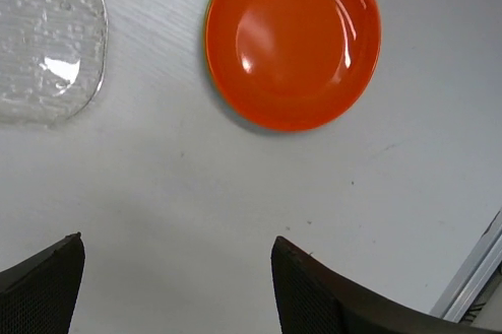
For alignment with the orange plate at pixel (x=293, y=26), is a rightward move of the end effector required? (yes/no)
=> Yes.
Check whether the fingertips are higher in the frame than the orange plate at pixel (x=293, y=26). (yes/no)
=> No.
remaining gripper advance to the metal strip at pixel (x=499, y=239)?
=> Approximately 15.3 centimeters.
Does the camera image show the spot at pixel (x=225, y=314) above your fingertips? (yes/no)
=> No.
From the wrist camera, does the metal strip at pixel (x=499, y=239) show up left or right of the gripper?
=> Right.
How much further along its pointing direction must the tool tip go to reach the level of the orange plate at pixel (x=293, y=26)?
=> Approximately 25.4 centimeters.
